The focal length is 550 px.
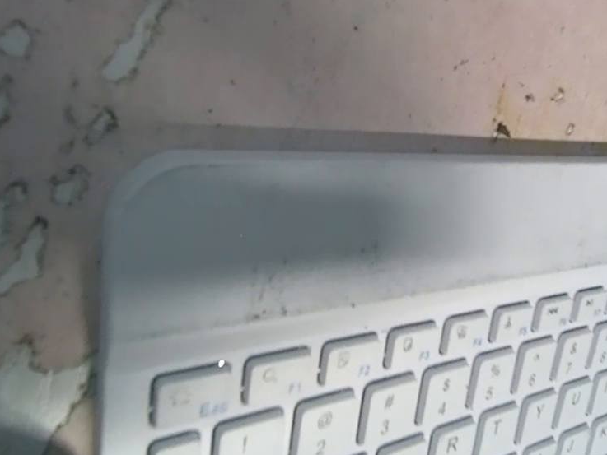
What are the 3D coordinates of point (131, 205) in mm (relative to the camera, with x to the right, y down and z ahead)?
(-26, -4, 88)

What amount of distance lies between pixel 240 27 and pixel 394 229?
4.8cm

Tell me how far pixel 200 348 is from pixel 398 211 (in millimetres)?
44

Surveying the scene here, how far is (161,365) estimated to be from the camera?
0.099 metres

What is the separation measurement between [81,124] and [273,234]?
35mm

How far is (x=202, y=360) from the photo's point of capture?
0.102m

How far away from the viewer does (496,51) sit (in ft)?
0.376

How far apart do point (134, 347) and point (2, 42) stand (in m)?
0.048

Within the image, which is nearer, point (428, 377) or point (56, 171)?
point (56, 171)

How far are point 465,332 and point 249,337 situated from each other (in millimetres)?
54

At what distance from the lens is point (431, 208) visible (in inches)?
4.50

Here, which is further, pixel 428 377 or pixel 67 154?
pixel 428 377

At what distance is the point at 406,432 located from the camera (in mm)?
131

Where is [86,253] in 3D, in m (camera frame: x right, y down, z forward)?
(-0.033, 0.003, 0.091)

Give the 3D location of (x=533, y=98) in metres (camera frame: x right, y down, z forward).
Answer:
(0.055, -0.029, 0.125)

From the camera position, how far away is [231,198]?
0.311 ft

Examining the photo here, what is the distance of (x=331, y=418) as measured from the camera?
119mm

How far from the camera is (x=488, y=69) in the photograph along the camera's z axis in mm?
116

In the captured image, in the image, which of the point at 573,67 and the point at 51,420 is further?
the point at 573,67

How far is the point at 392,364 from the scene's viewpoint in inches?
4.82
